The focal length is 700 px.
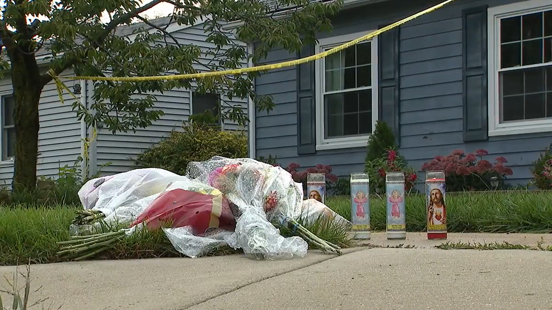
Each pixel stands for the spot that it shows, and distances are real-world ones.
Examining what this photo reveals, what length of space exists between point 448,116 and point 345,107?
1797 millimetres

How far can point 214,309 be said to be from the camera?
3.26m

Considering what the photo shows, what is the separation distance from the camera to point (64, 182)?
1317 cm

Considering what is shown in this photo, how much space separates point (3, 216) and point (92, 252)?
58.9 inches

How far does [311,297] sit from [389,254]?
114 centimetres

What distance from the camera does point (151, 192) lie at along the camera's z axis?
18.9 ft

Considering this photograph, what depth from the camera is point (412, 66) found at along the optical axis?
35.1ft

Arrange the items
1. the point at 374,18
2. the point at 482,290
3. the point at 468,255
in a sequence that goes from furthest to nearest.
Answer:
the point at 374,18, the point at 468,255, the point at 482,290

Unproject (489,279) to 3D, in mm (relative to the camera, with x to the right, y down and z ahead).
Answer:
(1046, 609, 3438)

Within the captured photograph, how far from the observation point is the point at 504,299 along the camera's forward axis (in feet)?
10.1

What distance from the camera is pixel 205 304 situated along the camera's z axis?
334 cm

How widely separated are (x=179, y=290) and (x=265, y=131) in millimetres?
8727

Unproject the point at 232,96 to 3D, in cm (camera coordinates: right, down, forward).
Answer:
(-71, -95, 1130)

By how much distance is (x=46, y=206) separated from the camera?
9227 mm

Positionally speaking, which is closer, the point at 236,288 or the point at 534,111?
the point at 236,288

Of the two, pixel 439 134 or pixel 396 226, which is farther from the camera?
pixel 439 134

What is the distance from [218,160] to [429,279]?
250cm

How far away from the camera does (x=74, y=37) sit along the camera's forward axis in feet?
30.4

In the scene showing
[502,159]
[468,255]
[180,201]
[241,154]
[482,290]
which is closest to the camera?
[482,290]

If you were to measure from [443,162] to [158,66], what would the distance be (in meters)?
4.21

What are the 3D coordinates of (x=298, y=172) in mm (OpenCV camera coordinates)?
(377, 290, 11666)

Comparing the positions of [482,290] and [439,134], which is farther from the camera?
[439,134]

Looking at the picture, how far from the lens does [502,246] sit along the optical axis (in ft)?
14.8
